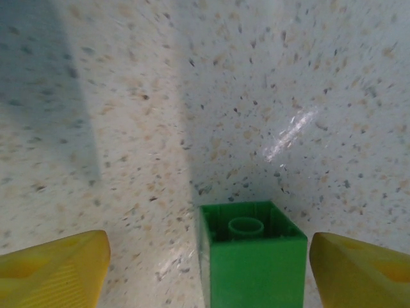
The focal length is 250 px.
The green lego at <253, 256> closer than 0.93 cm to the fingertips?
No
